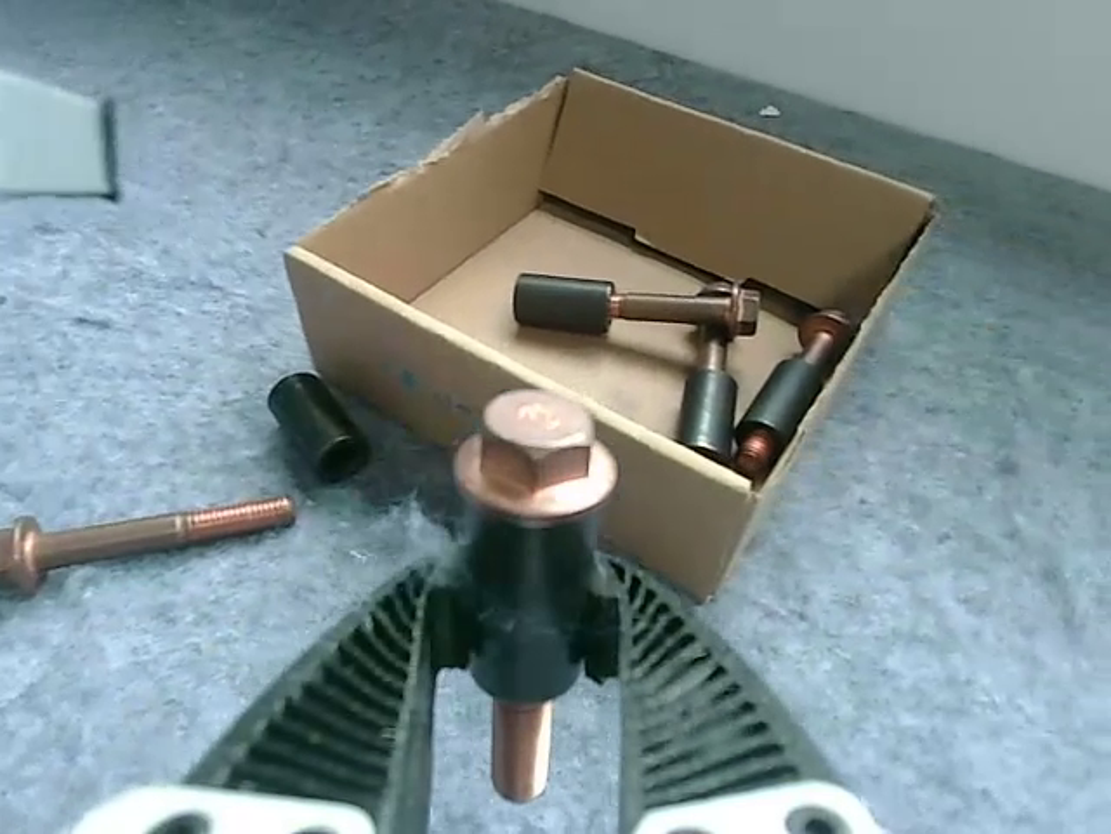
In real life, the loose cylindrical sleeve seen at x=320, y=428 is about 0.038 m long.
The span of the loose cylindrical sleeve seen at x=320, y=428 from edge to edge is 0.020 m.
Looking through the camera, the held sleeved bolt seen at x=535, y=457 is about 0.096 m away.
